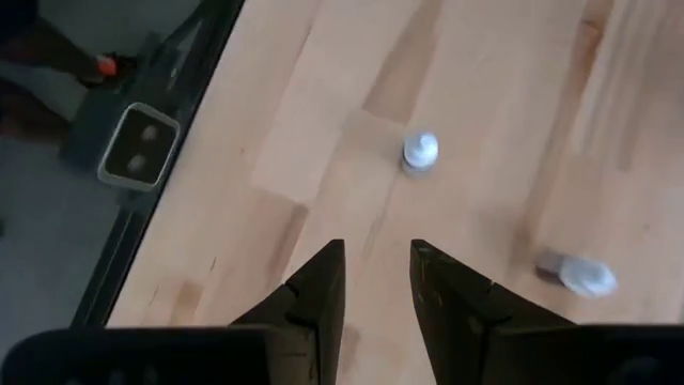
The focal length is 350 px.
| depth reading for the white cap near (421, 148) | 0.173 m |
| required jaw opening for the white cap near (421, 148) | 0.017 m |
